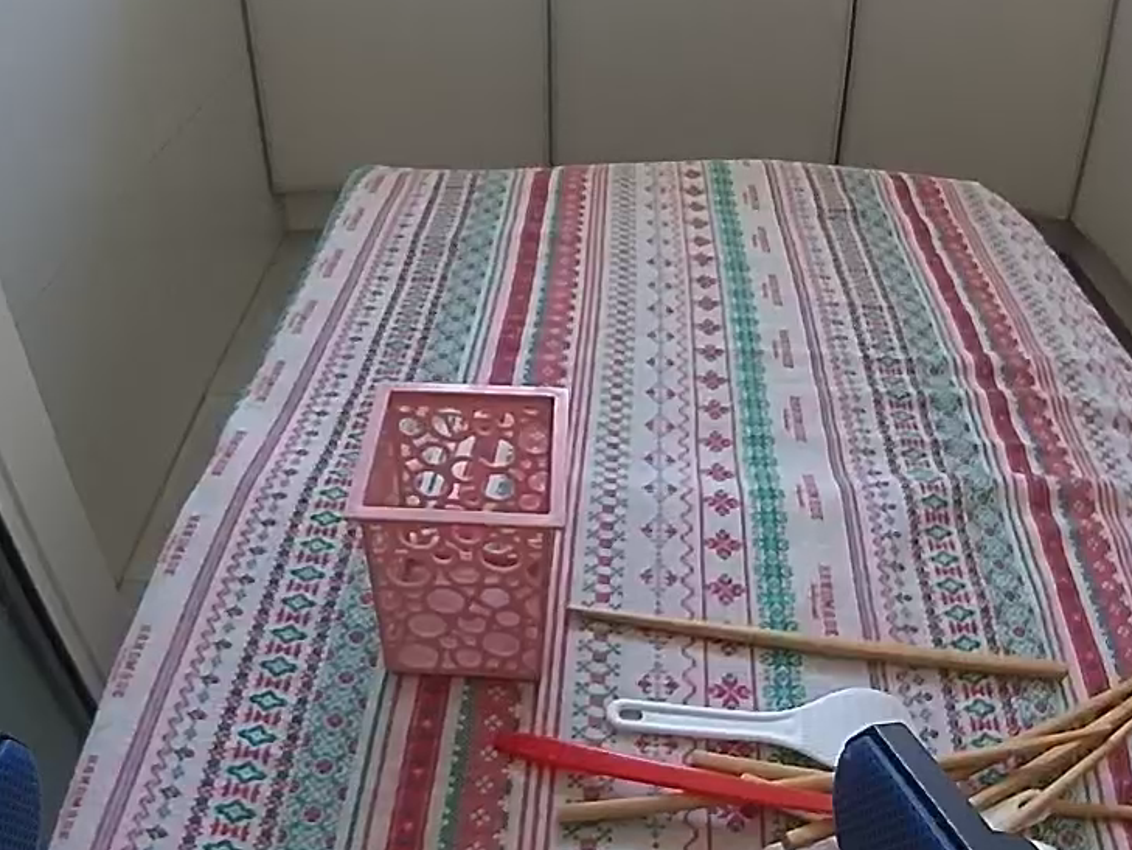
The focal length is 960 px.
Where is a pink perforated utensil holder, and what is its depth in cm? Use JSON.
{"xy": [438, 585], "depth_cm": 36.4}
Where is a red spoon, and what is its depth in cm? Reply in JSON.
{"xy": [525, 745], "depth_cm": 37.3}
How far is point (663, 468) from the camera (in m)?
0.503
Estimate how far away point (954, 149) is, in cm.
117.7
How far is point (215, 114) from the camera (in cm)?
110.7
